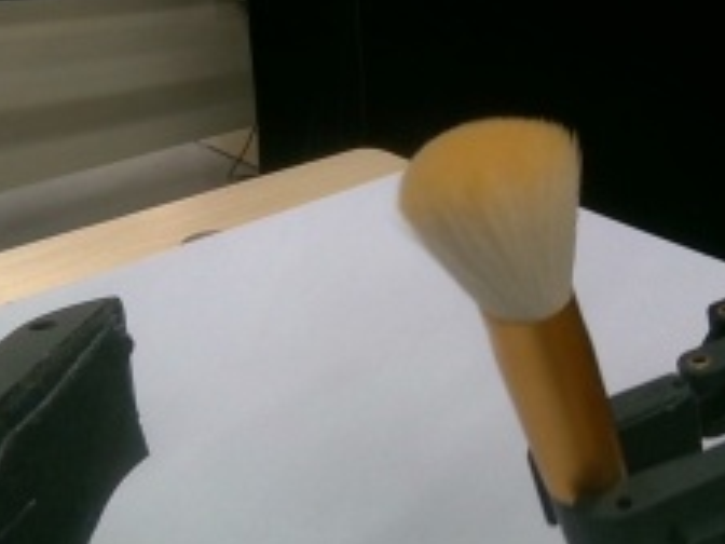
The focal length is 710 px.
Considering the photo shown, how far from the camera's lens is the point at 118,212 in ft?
6.03

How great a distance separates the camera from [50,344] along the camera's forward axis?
0.259 ft

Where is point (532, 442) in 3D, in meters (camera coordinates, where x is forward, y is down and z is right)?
(0.136, 0.033, 0.033)

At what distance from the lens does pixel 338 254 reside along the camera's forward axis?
0.49 meters

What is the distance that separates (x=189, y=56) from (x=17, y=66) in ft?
1.35

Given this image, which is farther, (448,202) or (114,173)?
(114,173)

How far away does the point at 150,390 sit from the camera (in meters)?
0.35

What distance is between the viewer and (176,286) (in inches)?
17.23

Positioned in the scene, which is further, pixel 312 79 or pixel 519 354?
pixel 312 79

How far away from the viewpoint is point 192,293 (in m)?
0.43

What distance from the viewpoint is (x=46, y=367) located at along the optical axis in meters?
0.07

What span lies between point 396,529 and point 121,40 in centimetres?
154.1

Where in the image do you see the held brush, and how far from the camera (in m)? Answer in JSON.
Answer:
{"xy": [525, 312], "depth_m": 0.117}

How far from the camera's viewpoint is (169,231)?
1.780ft

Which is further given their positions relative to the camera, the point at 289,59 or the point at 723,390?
the point at 289,59

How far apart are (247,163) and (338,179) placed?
1.49 m

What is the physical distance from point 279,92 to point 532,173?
1.41 meters

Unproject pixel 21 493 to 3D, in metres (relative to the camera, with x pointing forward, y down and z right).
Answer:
(0.068, 0.021, -0.033)
